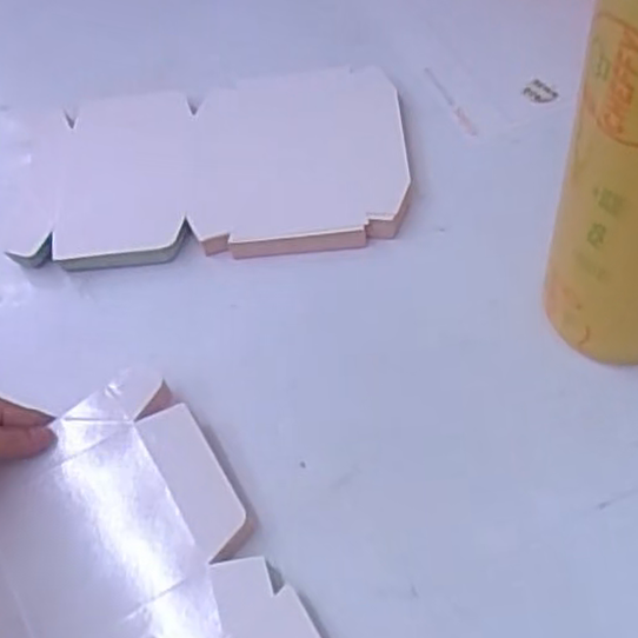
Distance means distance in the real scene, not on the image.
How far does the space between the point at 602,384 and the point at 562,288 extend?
0.263 ft

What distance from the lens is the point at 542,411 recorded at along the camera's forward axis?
1.862 ft

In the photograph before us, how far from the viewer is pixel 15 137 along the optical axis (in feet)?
2.540

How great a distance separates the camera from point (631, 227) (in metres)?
0.446

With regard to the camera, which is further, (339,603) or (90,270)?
(90,270)

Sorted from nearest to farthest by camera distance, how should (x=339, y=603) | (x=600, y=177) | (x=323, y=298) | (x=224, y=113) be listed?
(x=600, y=177), (x=339, y=603), (x=323, y=298), (x=224, y=113)

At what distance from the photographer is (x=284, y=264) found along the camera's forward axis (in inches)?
25.53

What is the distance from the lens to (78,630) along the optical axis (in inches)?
20.13

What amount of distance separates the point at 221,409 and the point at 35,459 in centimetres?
12.9

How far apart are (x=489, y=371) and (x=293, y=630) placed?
0.222 m

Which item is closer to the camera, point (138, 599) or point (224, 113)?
point (138, 599)

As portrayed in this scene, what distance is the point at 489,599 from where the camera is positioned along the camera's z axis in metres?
0.507

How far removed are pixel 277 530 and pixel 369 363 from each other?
138mm

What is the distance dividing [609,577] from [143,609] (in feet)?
0.939

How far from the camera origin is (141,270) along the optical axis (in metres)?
0.665

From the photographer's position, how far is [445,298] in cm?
62.2

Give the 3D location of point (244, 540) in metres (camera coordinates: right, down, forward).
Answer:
(-0.046, 0.140, 0.528)

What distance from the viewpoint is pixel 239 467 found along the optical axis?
577mm

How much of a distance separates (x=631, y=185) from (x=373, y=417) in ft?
0.826

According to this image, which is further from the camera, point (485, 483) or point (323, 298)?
point (323, 298)

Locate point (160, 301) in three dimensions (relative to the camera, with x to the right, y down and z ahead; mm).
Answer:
(-125, -14, 658)

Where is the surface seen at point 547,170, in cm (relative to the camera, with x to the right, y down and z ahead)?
(19.0, -12.4, 65.3)

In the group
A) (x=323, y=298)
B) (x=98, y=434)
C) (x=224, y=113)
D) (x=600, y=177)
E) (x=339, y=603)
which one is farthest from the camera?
(x=224, y=113)
